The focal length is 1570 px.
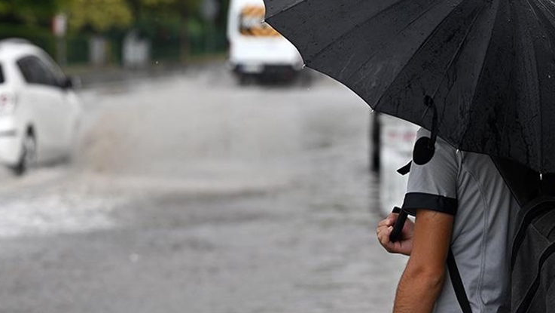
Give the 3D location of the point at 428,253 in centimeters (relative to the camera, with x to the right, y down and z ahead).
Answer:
(35, 23, 368)

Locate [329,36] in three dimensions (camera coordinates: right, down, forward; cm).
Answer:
(13, -29, 386)

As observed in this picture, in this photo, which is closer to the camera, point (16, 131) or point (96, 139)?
point (16, 131)

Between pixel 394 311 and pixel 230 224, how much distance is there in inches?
403

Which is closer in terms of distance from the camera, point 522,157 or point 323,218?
point 522,157

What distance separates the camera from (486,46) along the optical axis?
3.69m

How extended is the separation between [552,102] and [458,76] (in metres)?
0.25

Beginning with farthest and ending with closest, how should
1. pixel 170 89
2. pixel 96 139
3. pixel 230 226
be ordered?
pixel 170 89 → pixel 96 139 → pixel 230 226

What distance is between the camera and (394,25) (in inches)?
149

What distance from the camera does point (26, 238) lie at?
12.8 metres

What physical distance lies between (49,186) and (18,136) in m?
1.05

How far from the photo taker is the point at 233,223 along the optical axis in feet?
46.0

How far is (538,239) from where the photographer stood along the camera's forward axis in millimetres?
3512

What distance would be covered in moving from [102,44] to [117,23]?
3.19 meters

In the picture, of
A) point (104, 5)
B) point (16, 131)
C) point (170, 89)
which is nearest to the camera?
point (16, 131)

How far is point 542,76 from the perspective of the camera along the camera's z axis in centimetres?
374

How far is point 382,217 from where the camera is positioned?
14509mm

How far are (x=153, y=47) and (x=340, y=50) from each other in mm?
70944

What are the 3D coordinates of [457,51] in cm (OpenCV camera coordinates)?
(42, -25, 370)

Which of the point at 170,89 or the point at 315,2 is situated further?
the point at 170,89

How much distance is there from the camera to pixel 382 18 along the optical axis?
12.5 feet

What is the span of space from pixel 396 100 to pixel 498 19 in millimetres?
330

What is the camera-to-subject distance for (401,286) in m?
3.74
